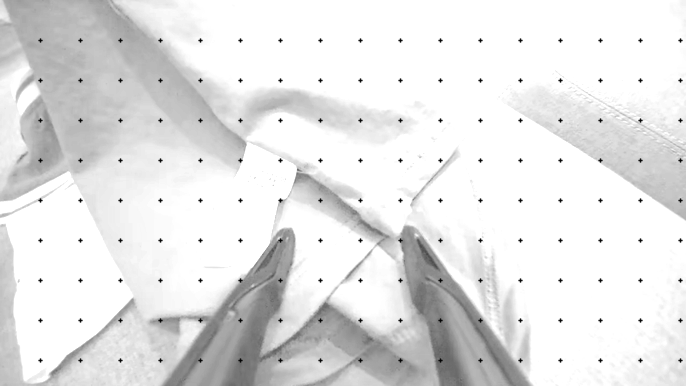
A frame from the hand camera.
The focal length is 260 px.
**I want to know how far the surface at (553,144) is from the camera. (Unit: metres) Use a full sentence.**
From the viewpoint of this photo, the surface at (553,144) is 0.193 m away.

